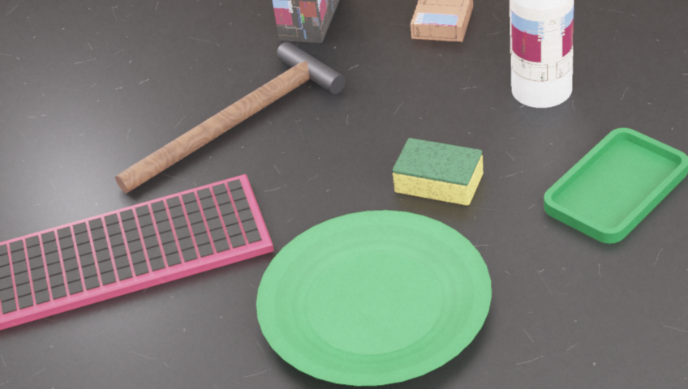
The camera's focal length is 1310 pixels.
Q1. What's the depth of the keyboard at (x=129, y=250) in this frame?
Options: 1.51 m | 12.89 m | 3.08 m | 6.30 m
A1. 1.51 m

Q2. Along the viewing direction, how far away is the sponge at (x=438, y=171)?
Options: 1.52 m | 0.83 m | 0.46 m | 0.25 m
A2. 1.52 m

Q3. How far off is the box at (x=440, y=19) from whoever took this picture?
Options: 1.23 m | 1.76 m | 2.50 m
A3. 1.76 m

